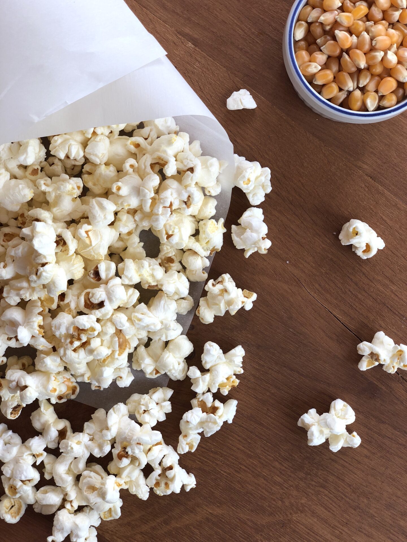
How far should the jaws open to grab the scattered popcorn on table seen at (330, 426)? Answer in mm. No need to be exact. Digits only. Answer: 28
Could you estimate how far the scattered popcorn on table seen at (330, 426) is from the camera? Answer in mm. No need to be exact. Digits only. Answer: 309
